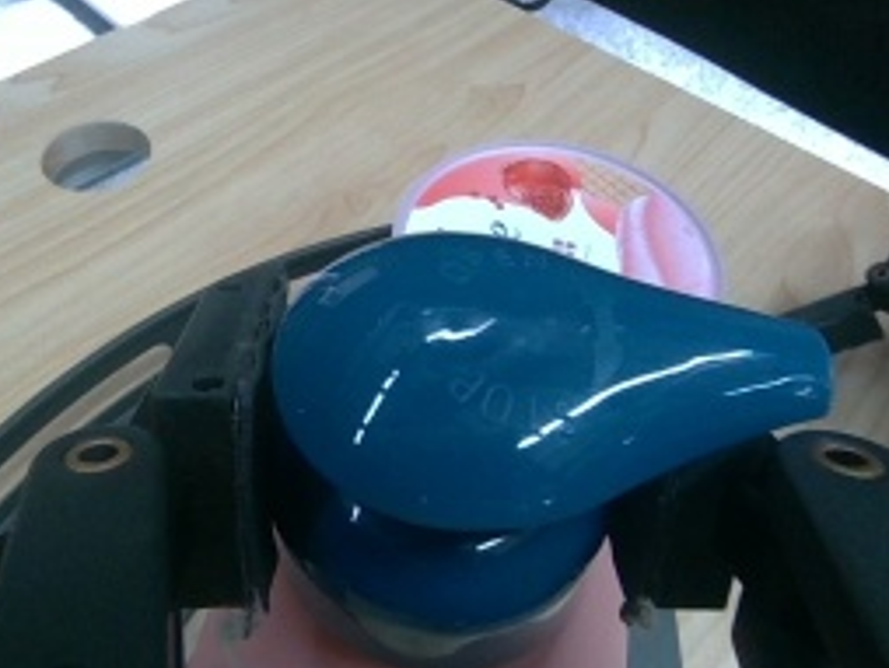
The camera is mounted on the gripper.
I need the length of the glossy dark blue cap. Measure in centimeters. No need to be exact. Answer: 5
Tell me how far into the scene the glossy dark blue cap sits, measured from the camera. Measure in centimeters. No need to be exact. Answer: 7
